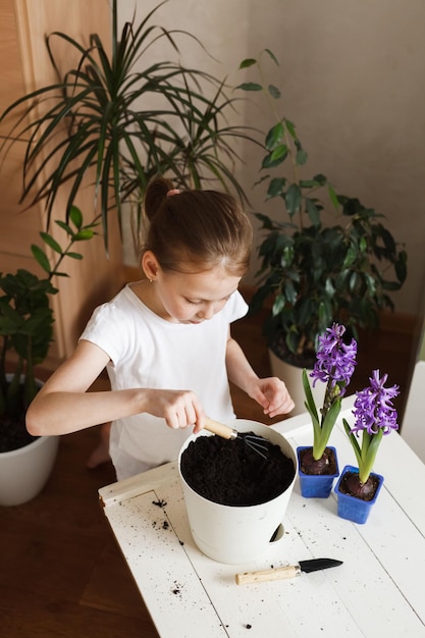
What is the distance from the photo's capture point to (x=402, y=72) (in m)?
2.05

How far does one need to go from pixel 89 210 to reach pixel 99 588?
120 centimetres

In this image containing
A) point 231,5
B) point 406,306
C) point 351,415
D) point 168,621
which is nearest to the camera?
point 168,621

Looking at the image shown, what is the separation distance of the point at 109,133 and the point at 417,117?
1029mm

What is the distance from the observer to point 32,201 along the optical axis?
6.40 ft

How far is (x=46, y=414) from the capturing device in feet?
3.43

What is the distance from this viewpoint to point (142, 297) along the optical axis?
1313mm

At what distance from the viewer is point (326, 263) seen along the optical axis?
188cm

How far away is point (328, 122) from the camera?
2203mm

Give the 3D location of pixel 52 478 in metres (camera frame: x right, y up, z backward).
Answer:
(-0.49, -0.49, -1.96)

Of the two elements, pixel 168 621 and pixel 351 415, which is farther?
pixel 351 415

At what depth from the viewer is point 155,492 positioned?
3.76 feet

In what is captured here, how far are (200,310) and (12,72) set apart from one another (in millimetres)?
1026

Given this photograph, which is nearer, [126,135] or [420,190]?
[126,135]

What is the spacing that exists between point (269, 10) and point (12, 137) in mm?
905

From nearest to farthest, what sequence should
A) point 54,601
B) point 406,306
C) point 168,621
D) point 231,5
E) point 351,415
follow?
point 168,621 < point 351,415 < point 54,601 < point 231,5 < point 406,306

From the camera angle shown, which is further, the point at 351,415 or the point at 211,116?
the point at 211,116

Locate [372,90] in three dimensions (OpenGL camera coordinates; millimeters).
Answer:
(528, 755, -2105)

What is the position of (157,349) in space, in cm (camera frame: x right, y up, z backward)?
(-11, -6, -133)

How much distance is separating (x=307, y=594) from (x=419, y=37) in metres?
1.72

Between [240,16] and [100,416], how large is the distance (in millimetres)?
1558

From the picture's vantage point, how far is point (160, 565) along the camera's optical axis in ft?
3.31

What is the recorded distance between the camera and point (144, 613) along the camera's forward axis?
161cm
